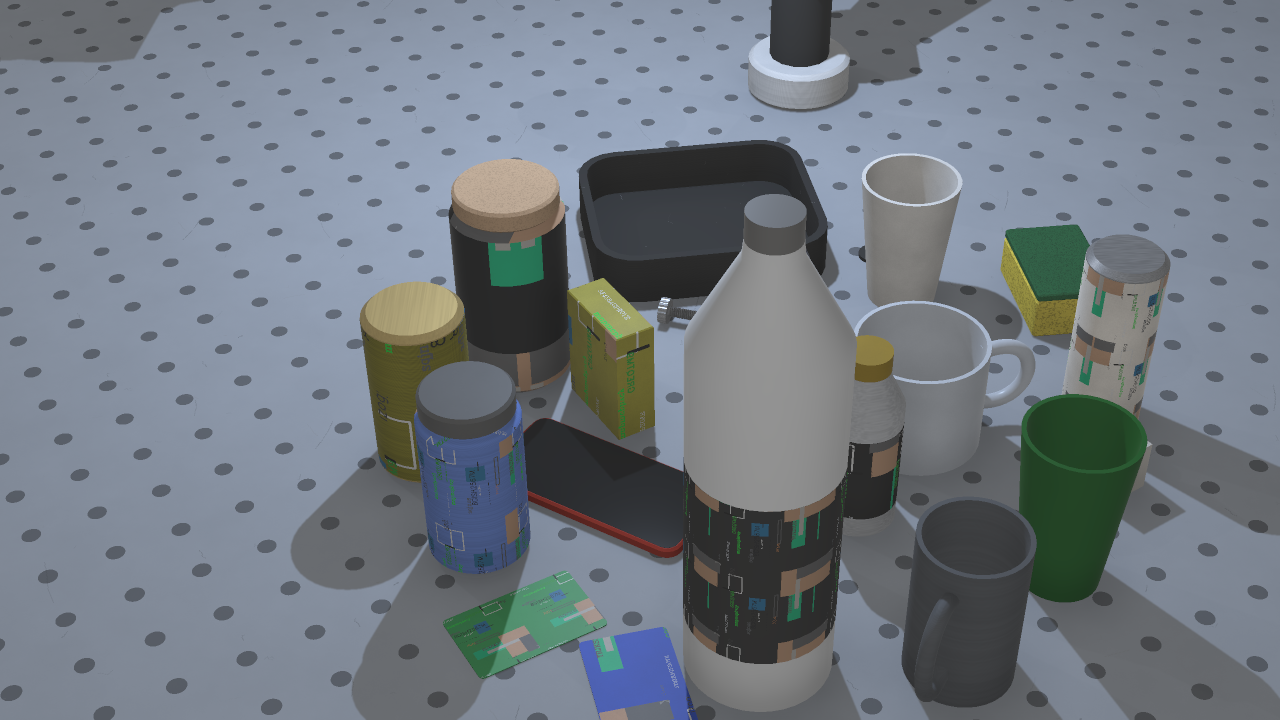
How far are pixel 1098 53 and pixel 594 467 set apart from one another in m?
0.736

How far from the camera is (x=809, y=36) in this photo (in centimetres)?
150.9

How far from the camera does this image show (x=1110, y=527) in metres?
1.022

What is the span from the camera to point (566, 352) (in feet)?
4.038

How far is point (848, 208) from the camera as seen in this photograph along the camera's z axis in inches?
55.55

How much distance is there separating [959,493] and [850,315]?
0.204 m

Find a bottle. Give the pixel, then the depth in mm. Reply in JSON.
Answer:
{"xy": [765, 469], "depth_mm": 884}

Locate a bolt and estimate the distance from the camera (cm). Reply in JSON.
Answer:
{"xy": [671, 311], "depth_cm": 128.4}

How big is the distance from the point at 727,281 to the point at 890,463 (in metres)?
0.265

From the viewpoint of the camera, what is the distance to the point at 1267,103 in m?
1.536

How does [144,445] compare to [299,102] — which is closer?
[144,445]

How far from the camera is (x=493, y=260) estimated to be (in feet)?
3.785

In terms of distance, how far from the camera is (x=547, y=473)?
1149mm

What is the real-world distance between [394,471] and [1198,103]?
815 mm

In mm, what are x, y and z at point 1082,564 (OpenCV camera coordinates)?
(263, 121, 1038)

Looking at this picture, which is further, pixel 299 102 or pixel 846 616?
pixel 299 102

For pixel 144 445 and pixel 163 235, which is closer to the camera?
pixel 144 445

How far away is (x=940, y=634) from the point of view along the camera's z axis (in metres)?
0.932

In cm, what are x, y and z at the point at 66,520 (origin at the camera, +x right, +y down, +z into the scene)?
(-37.1, 10.4, 113.1)
